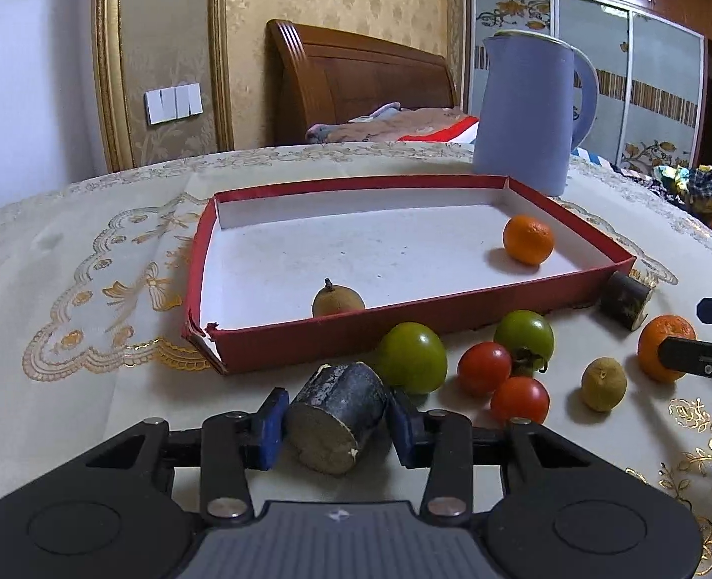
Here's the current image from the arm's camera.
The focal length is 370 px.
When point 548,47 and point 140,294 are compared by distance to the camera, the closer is point 140,294.
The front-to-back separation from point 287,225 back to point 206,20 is 46.4 cm.
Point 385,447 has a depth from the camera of 15.0 cm.
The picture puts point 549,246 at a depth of 27.5 cm.
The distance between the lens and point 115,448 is 7.3 cm.
